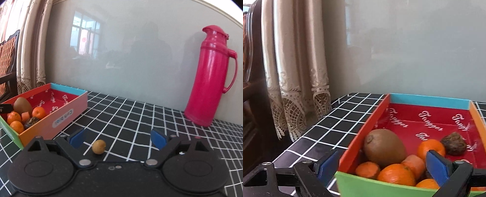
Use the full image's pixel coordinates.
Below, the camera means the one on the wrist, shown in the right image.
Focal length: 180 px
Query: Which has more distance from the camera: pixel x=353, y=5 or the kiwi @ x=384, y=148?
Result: pixel x=353, y=5
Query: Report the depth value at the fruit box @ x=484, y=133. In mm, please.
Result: ~205 mm
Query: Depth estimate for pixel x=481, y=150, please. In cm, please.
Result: ~20.5 cm
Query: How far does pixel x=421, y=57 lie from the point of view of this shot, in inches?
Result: ~19.8 in
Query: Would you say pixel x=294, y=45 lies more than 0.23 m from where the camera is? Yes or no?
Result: yes
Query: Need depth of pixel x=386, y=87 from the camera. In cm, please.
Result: ~57.3 cm
